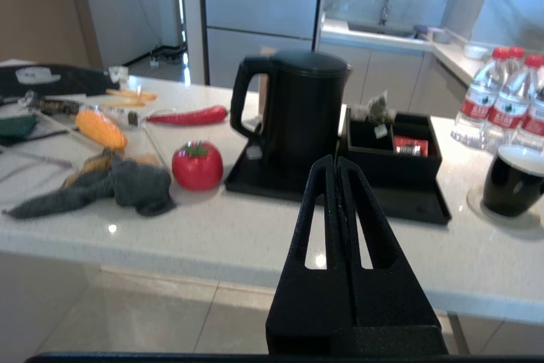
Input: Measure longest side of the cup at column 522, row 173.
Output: Approximately 118mm
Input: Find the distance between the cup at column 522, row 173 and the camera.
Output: Approximately 495mm
